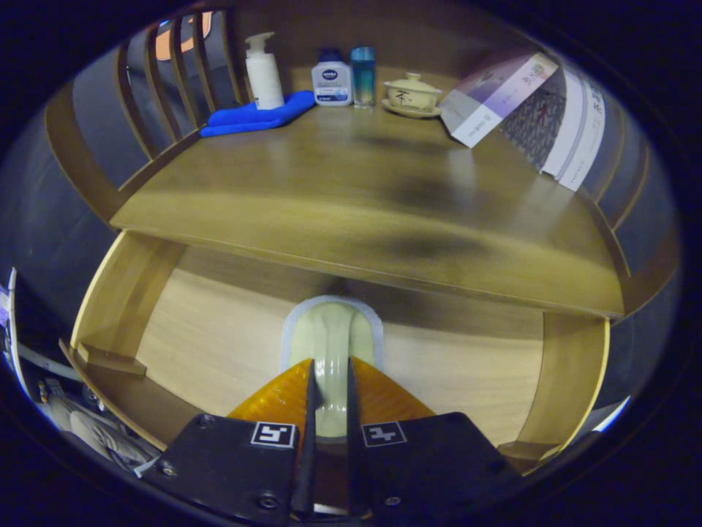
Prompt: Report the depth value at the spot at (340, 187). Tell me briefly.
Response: Around 15.9 centimetres.

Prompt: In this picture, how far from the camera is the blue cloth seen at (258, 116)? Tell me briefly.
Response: Roughly 23.1 centimetres from the viewpoint.

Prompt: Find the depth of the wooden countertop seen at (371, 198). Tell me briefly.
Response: Depth: 15.2 centimetres.

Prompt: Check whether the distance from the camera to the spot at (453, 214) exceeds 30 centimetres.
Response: no

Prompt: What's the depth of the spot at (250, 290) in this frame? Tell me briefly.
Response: 23.2 centimetres or so.

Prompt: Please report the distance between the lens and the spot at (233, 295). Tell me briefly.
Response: I'd estimate 22.8 centimetres.

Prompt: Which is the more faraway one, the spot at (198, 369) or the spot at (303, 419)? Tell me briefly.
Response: My answer is the spot at (198, 369).

